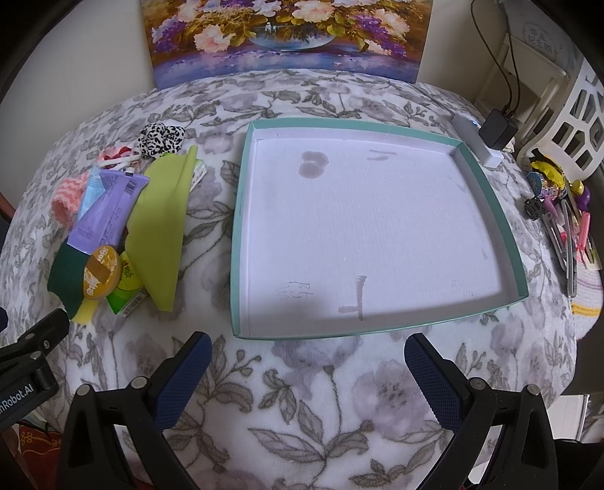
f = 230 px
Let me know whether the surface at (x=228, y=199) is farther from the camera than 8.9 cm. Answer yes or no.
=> Yes
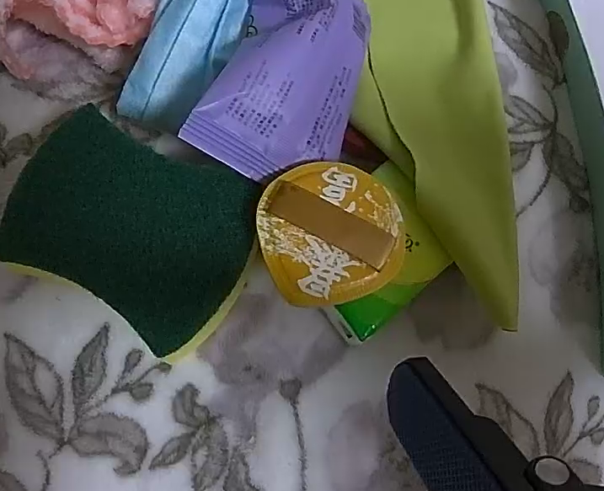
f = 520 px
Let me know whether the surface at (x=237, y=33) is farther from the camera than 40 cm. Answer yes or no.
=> No
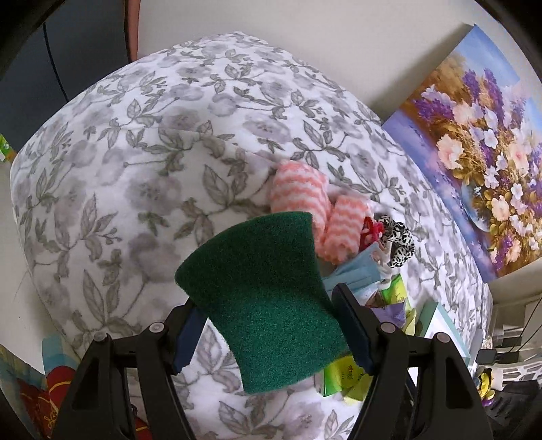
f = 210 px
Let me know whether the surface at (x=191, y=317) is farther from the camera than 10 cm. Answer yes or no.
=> No
